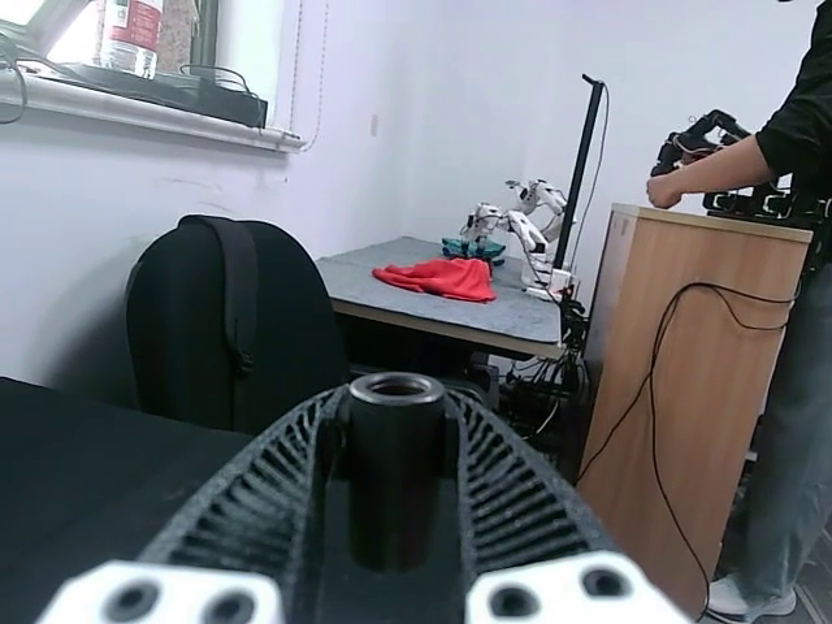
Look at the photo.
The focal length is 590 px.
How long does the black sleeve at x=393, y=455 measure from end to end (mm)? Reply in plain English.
The span of the black sleeve at x=393, y=455 along its longest direction is 43 mm.
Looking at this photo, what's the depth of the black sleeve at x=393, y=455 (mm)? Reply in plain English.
The camera sees the black sleeve at x=393, y=455 at a depth of 121 mm.
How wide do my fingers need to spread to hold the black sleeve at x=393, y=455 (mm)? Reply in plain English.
From the image, the width of the black sleeve at x=393, y=455 is estimated at 21 mm.
